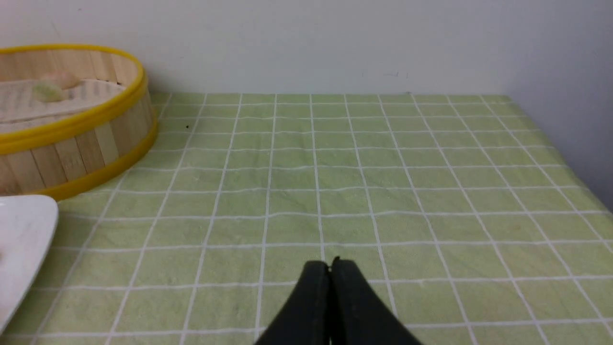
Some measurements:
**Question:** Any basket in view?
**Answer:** yes

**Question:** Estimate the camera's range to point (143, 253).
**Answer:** 13.4 inches

